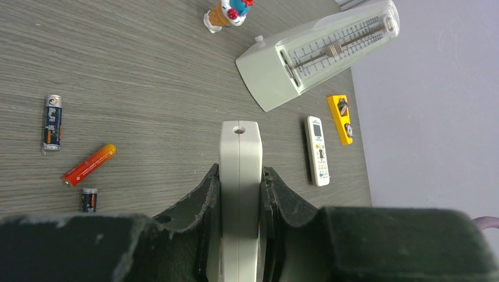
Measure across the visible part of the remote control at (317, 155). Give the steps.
Real size ≈ 13.0 cm
Edges: (312, 116), (321, 186)
Size in pixels = √((321 − 312)² + (186 − 116)²) = 71 px
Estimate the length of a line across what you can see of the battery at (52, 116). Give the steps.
Real size ≈ 4.1 cm
Edges: (50, 150), (54, 95)
Size in pixels = √((54 − 50)² + (150 − 95)²) = 55 px
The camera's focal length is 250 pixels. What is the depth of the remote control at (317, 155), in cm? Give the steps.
Depth = focal length × real size / size in pixels = 250 × 13.0 / 71 = 45.8 cm
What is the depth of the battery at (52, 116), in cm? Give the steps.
Depth = focal length × real size / size in pixels = 250 × 4.1 / 55 = 18.6 cm
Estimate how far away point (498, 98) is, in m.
0.610
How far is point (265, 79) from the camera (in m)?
0.362
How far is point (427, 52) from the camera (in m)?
0.709
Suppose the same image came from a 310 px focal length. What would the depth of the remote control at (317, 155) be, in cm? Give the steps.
Depth = focal length × real size / size in pixels = 310 × 13.0 / 71 = 56.8 cm
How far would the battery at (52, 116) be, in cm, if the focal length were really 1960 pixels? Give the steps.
Depth = focal length × real size / size in pixels = 1960 × 4.1 / 55 = 146.1 cm
